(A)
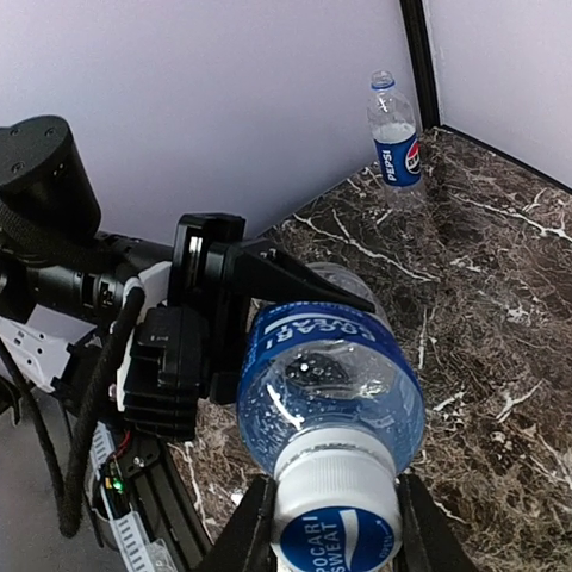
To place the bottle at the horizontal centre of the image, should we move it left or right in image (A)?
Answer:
left
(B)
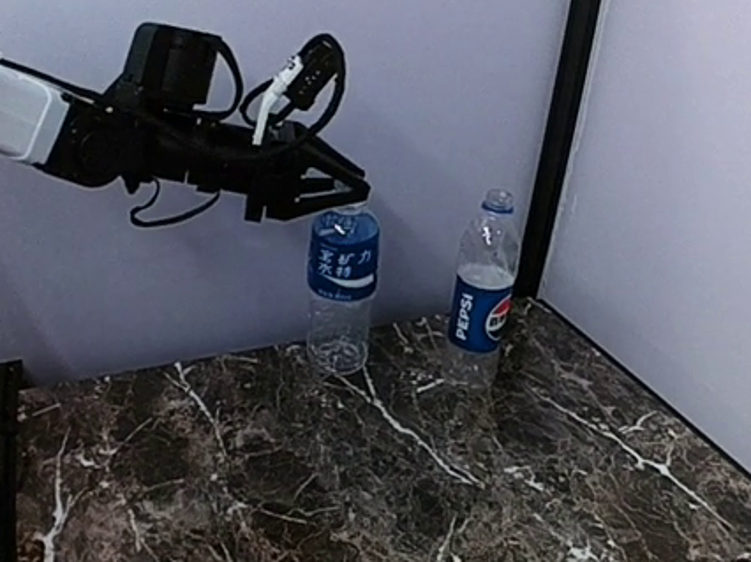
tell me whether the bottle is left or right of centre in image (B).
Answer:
right
